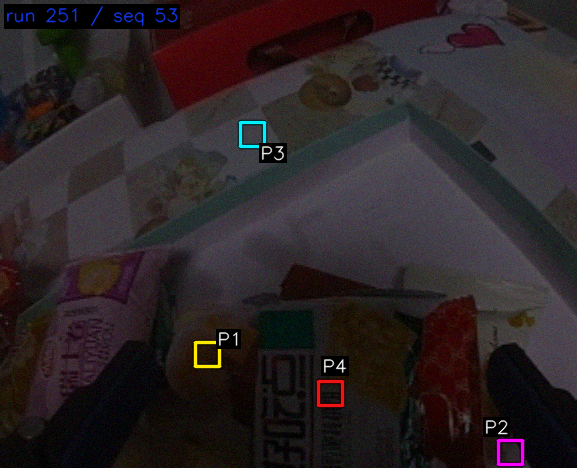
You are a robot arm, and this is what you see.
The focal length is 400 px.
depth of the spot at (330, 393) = 110mm
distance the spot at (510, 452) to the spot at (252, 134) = 261mm
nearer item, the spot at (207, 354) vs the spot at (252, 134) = The spot at (207, 354)
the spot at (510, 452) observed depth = 122mm
